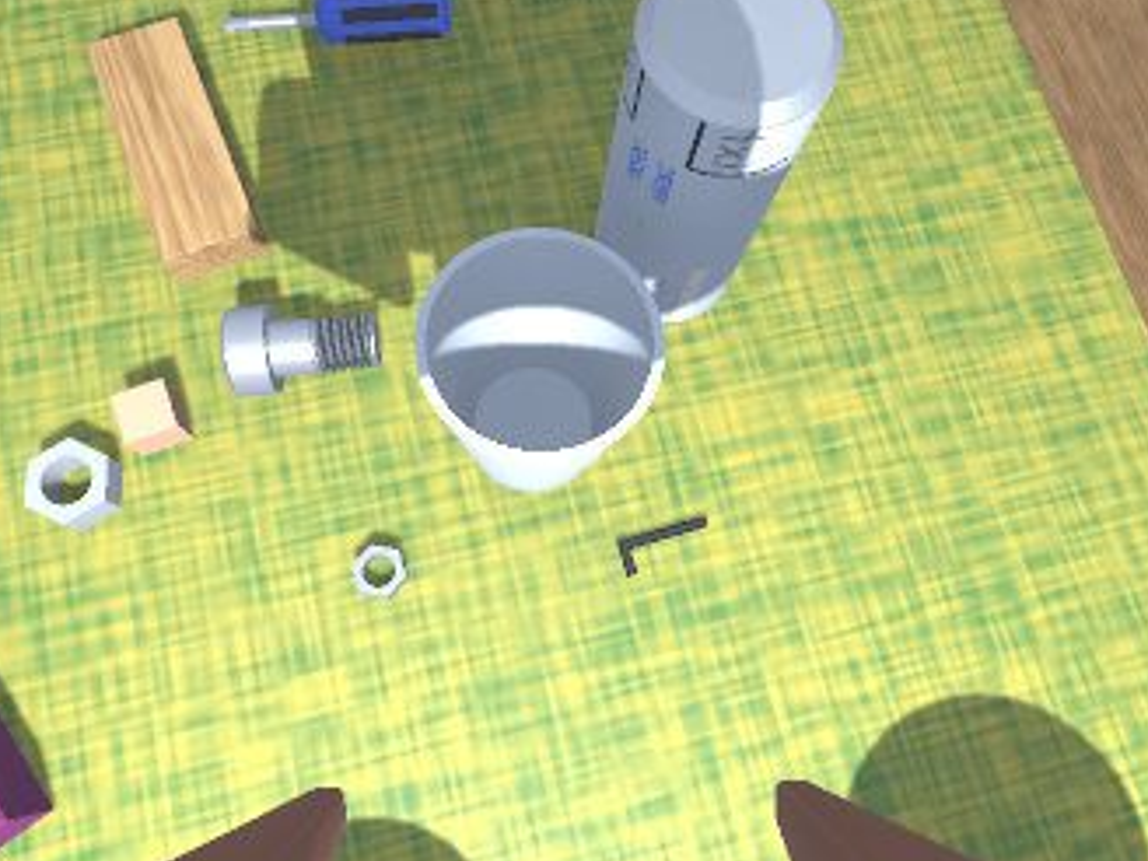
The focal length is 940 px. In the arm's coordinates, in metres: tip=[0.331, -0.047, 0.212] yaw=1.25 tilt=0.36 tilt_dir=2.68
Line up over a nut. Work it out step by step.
Nut: pixel (362, 572)
Where the gripper would land: (532, 740)
Gap right in the image ≈ -0.056 m
Gap up in the image ≈ 0.055 m
Image right, in the arm's axes = (cos(yaw), sin(yaw)) = (cos(1.25), sin(1.25)) = (0.315, 0.949)
Image up, in the arm's axes = (-sin(yaw), cos(yaw)) = (-0.949, 0.315)
Move = gap right × image right + gap up × image up = -0.056 × (0.315, 0.949) + 0.055 × (-0.949, 0.315) = (-0.070, -0.036) m
New position = tip + move = (0.331, -0.047) + (-0.070, -0.036) = (0.261, -0.083) m
Distance to move = √((-0.070)² + (-0.036)²) = 0.079 m
Lined up before moving (within 0.02 m)? 0.079 ≥ 0.02, so no
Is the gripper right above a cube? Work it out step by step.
Cube: pixel (152, 418)
Where the gripper would land: (532, 740)
Gap right in the image ≈ -0.126 m
Gap up in the image ≈ 0.106 m
Image right, in the arm's axes = (cos(yaw), sin(yaw)) = (cos(1.25), sin(1.25)) = (0.315, 0.949)
Image up, in the arm's axes = (-sin(yaw), cos(yaw)) = (-0.949, 0.315)
Move = gap right × image right + gap up × image up = -0.126 × (0.315, 0.949) + 0.106 × (-0.949, 0.315) = (-0.140, -0.086) m
New position = tip + move = (0.331, -0.047) + (-0.140, -0.086) = (0.191, -0.133) m
Distance to move = √((-0.140)² + (-0.086)²) = 0.164 m
Lined up (within 0.02 m)? 0.164 ≥ 0.02, so no
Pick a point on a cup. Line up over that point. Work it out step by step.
Cup: pixel (537, 351)
Where the gripper would land: (532, 740)
Gap right in the image ≈ 0.002 m
Gap up in the image ≈ 0.130 m
Image right, in the arm's axes = (cos(yaw), sin(yaw)) = (cos(1.25), sin(1.25)) = (0.315, 0.949)
Image up, in the arm's axes = (-sin(yaw), cos(yaw)) = (-0.949, 0.315)
Move = gap right × image right + gap up × image up = 0.002 × (0.315, 0.949) + 0.130 × (-0.949, 0.315) = (-0.123, 0.043) m
New position = tip + move = (0.331, -0.047) + (-0.123, 0.043) = (0.208, -0.004) m
Distance to move = √((-0.123)² + 0.043²) = 0.130 m
Lined up before moving (within 0.02 m)? 0.130 ≥ 0.02, so no
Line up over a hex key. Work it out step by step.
Hex key: pixel (656, 537)
Where the gripper would land: (532, 740)
Gap right in the image ≈ 0.043 m
Gap up in the image ≈ 0.066 m
Image right, in the arm's axes = (cos(yaw), sin(yaw)) = (cos(1.25), sin(1.25)) = (0.315, 0.949)
Image up, in the arm's axes = (-sin(yaw), cos(yaw)) = (-0.949, 0.315)
Move = gap right × image right + gap up × image up = 0.043 × (0.315, 0.949) + 0.066 × (-0.949, 0.315) = (-0.049, 0.062) m
New position = tip + move = (0.331, -0.047) + (-0.049, 0.062) = (0.282, 0.015) m
Distance to move = √((-0.049)² + 0.062²) = 0.079 m
Lined up before moving (within 0.02 m)? 0.079 ≥ 0.02, so no
